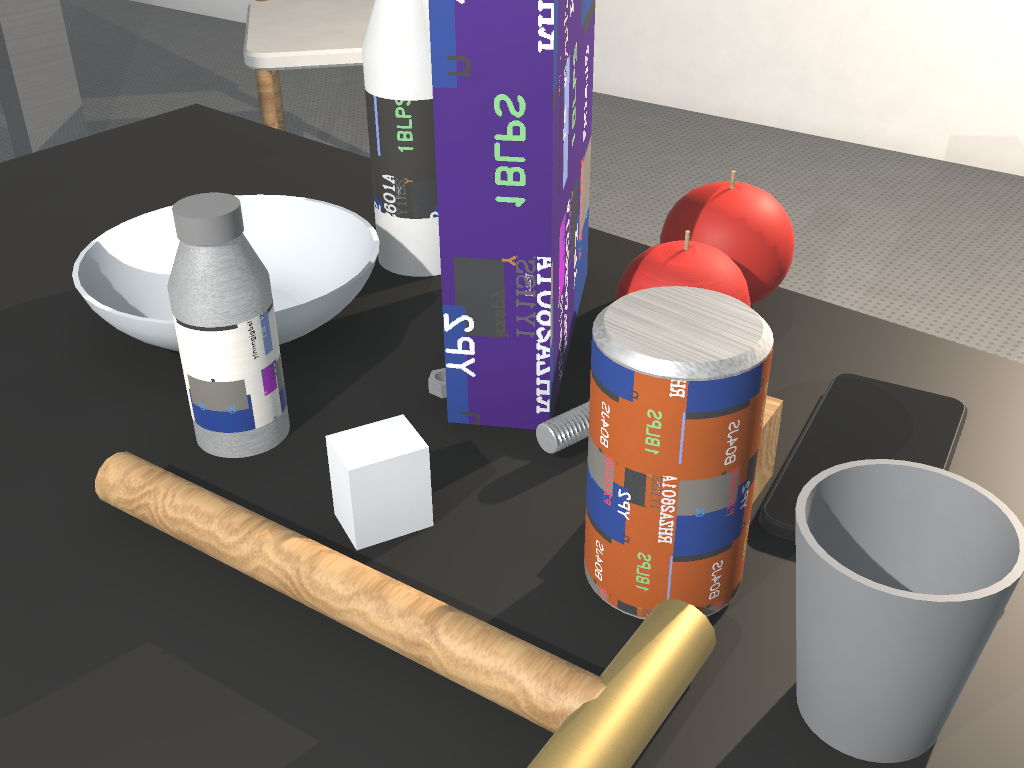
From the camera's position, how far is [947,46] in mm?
2582

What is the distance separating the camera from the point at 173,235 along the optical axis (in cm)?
70.2

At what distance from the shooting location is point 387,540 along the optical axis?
49.2 centimetres

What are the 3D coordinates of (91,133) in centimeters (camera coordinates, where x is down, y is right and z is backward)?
(-65.8, -110.4, -292.0)

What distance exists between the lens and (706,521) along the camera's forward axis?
416 millimetres

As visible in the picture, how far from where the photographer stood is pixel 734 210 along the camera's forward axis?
63.0 cm

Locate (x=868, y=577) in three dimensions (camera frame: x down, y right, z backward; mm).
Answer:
(72, 132, -413)

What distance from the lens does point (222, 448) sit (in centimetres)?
54.4

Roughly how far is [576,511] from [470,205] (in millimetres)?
148

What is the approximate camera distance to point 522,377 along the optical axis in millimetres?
549

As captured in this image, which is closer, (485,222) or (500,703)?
(500,703)

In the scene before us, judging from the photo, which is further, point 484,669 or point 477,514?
point 477,514

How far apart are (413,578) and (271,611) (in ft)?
0.196

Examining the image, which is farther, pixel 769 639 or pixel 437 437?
pixel 437 437

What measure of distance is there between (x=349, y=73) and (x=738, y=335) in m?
3.155

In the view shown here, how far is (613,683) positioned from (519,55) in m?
0.256

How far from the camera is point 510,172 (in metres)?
0.493
